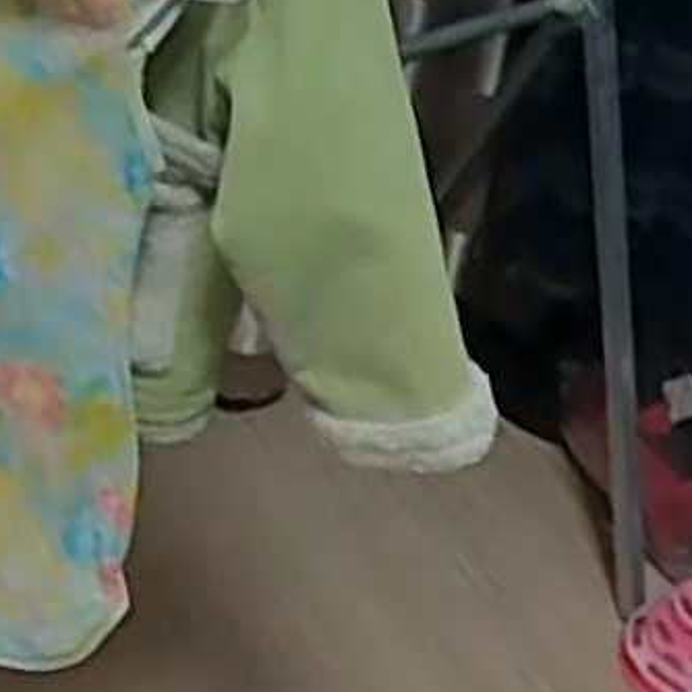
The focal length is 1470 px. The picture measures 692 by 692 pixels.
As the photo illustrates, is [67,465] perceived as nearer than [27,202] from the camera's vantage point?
No

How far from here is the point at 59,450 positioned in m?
0.862

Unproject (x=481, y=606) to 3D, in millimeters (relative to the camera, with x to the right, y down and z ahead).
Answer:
(178, 344, 1969)

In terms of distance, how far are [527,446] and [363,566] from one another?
0.375 m

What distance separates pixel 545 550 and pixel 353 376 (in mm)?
1353

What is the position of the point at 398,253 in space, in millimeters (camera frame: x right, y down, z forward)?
(27, -48, 780)

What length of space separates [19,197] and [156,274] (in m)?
0.101

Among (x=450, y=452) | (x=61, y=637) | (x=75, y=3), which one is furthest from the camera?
(x=61, y=637)

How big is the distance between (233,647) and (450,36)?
721 millimetres

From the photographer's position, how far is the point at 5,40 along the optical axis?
2.304ft

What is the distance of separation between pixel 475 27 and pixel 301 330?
90.0cm

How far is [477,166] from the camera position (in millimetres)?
1891

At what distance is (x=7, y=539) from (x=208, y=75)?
0.329 m

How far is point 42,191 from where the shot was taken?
75.7cm

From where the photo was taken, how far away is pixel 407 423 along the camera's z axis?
0.801m

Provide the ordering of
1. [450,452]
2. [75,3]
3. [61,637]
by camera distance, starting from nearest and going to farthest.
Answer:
[75,3]
[450,452]
[61,637]

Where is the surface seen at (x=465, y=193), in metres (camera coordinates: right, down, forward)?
(0.150, -0.194, 1.909)

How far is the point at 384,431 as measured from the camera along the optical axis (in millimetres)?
800

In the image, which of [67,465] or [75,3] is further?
[67,465]

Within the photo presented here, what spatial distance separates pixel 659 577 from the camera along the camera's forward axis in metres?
1.933

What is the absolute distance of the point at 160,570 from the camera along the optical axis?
5.496 ft

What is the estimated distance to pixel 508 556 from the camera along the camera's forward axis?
6.770ft
